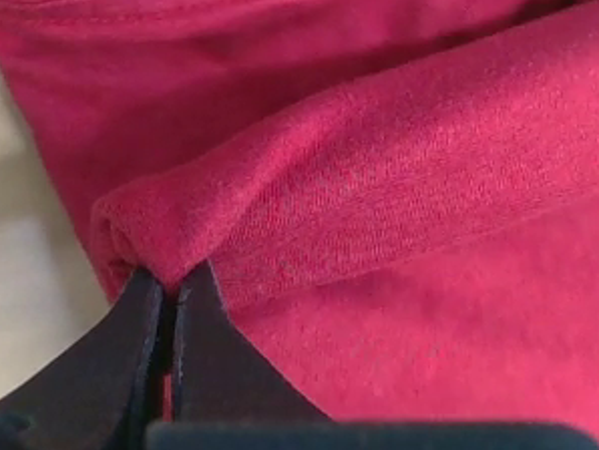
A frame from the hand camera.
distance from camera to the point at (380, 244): 6.8 inches
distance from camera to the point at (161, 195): 5.4 inches
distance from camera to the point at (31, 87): 6.2 inches
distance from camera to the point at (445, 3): 7.7 inches
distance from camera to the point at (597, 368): 10.1 inches
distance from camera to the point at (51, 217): 6.8 inches
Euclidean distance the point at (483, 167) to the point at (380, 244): 1.1 inches
